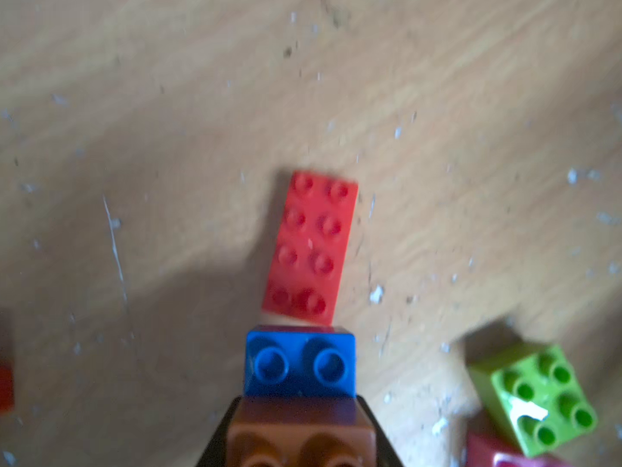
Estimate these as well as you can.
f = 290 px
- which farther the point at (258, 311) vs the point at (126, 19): The point at (126, 19).
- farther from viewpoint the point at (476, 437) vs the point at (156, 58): The point at (156, 58).
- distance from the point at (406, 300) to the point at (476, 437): 2.4 in.
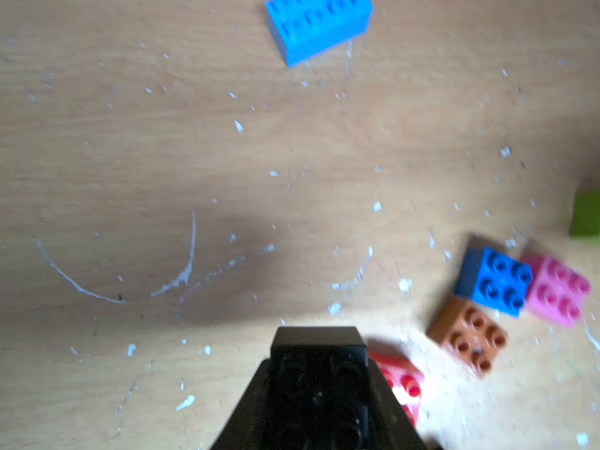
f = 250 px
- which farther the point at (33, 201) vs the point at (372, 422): The point at (33, 201).
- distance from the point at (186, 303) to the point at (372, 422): 5.0 in.
